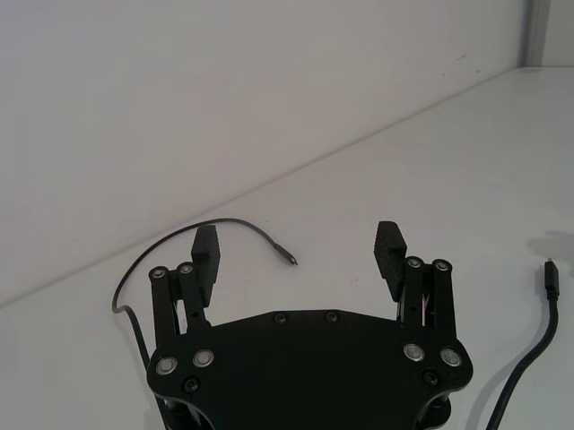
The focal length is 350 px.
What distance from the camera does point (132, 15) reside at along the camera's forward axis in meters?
0.40

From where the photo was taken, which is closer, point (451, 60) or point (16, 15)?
point (16, 15)

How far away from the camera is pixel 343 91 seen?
62.8 centimetres

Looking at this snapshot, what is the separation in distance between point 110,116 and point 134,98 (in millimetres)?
37

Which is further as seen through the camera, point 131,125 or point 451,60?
point 451,60

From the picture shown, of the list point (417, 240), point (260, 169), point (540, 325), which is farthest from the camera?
point (260, 169)

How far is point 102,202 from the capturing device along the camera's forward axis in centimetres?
47.7

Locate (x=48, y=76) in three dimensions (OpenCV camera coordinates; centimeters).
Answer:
(-26.1, -15.4, 38.3)

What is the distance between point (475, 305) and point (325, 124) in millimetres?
409

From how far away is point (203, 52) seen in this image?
46.4 cm

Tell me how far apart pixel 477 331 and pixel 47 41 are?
0.52 metres

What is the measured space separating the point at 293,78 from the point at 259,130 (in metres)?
0.10

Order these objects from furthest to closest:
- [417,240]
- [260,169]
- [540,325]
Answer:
[260,169]
[417,240]
[540,325]

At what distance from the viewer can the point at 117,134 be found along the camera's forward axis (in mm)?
449

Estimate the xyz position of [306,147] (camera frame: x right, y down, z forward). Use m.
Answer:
(0.036, -0.125, 0.636)

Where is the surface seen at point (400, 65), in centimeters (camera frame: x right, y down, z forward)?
(22.1, -29.2, 68.0)

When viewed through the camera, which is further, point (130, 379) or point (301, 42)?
point (301, 42)

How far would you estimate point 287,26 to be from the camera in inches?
20.29

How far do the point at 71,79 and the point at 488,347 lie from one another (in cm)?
50.3

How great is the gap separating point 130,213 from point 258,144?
22.4 cm

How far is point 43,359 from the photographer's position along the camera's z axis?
391mm

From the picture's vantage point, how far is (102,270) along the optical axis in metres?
0.52

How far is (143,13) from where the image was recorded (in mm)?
408
